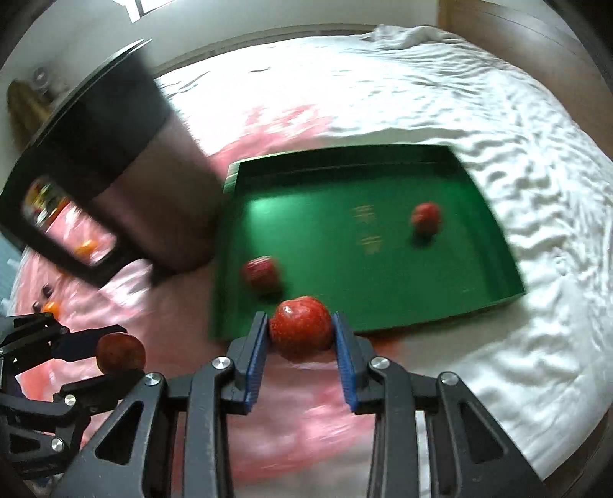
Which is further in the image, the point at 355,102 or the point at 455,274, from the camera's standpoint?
the point at 355,102

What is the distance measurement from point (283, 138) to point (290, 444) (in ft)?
1.15

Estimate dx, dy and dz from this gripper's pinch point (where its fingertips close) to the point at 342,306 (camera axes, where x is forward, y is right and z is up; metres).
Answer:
(0.074, 0.036, -0.008)

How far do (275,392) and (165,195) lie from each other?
0.18 metres

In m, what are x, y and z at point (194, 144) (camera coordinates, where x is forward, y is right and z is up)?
(0.187, -0.099, 0.105)

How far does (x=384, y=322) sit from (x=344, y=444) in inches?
4.26

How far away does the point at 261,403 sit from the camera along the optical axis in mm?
155

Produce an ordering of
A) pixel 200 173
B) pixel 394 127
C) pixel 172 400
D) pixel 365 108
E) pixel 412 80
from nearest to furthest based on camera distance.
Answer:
pixel 172 400 → pixel 200 173 → pixel 394 127 → pixel 365 108 → pixel 412 80

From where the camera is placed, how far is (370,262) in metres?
0.22

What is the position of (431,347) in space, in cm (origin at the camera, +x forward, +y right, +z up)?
(16.5, 11.1, -7.6)

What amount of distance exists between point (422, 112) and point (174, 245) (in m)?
0.46

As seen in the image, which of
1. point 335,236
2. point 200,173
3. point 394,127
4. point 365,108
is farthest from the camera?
point 365,108

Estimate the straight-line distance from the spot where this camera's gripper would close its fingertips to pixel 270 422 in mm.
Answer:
93

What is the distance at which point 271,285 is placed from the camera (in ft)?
0.67

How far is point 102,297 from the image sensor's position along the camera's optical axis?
0.22m

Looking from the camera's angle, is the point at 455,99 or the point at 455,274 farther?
the point at 455,99

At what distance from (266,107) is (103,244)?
0.36 m

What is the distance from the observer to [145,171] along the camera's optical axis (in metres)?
0.14

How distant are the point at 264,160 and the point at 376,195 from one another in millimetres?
144

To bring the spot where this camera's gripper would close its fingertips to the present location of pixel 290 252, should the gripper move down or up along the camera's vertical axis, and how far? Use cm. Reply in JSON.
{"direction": "up", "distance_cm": 4.0}

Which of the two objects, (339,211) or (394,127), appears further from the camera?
(394,127)

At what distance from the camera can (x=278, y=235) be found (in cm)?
24.9

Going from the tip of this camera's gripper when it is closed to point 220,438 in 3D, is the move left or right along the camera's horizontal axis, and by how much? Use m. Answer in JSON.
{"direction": "left", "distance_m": 0.022}

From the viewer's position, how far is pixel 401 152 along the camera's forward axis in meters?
0.27

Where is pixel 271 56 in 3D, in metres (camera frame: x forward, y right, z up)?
(0.669, -0.111, 0.780)

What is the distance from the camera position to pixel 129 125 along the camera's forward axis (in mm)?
113

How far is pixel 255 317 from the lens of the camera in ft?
0.36
